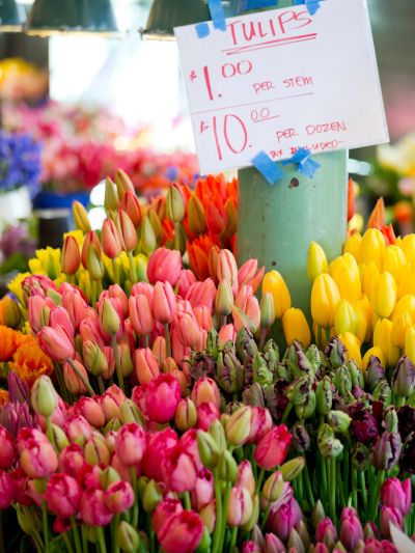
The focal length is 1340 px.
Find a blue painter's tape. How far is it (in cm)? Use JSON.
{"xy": [267, 167], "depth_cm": 174.6}
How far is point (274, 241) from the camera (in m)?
1.781
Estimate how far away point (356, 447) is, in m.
1.373
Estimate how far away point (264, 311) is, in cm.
160.0
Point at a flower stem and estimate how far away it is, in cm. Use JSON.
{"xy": [117, 361], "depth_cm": 155.2}
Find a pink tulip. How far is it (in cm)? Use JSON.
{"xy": [36, 453], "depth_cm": 127.2}
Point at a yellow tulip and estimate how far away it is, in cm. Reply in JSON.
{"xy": [324, 300], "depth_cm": 162.5}
